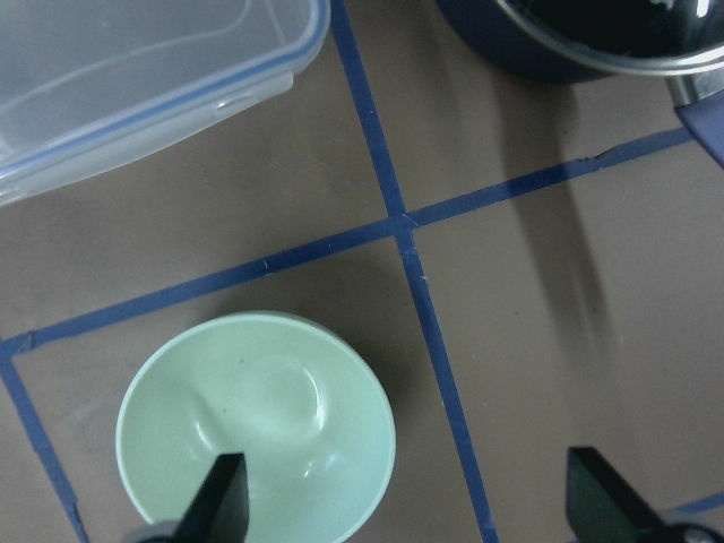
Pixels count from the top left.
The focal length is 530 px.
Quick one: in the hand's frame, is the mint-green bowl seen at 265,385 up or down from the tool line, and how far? The up/down offset of the mint-green bowl seen at 265,385 from the tool axis, in the gripper's own frame, is 2.3 centimetres down.
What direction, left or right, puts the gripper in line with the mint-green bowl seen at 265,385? Relative to my fingers, the mint-green bowl seen at 265,385 is on my left.
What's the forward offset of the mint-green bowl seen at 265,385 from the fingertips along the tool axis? The approach depth from the fingertips to the mint-green bowl seen at 265,385 is about 14.0 centimetres.
